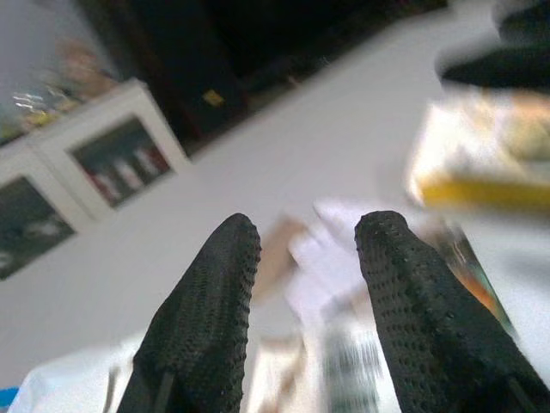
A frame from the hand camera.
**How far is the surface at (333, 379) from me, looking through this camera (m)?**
0.191 metres

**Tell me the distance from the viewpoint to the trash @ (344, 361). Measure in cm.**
19.7 centimetres

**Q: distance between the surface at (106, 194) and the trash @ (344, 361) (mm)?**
1078 millimetres

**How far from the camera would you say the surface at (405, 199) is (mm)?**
339 millimetres

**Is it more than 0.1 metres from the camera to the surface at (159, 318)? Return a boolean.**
False

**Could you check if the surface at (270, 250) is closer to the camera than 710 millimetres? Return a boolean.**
True

